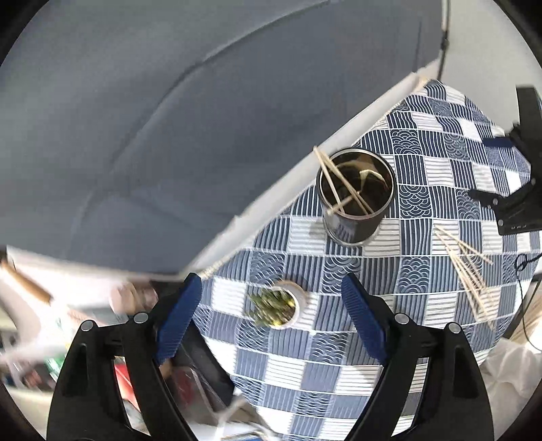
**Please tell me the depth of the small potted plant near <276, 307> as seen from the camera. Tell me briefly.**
31 cm, roughly.

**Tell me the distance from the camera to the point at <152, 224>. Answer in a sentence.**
The depth is 32 cm.

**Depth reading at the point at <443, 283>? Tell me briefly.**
Roughly 30 cm from the viewpoint.

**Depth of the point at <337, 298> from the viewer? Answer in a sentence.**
I'd estimate 37 cm.

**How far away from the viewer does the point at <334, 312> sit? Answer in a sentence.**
The camera is 36 cm from the point at <334, 312>.

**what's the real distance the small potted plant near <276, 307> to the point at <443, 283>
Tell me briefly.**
About 34 cm, straight-line.

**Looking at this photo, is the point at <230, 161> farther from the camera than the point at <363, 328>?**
yes

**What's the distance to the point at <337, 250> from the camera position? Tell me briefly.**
Depth: 39 cm.

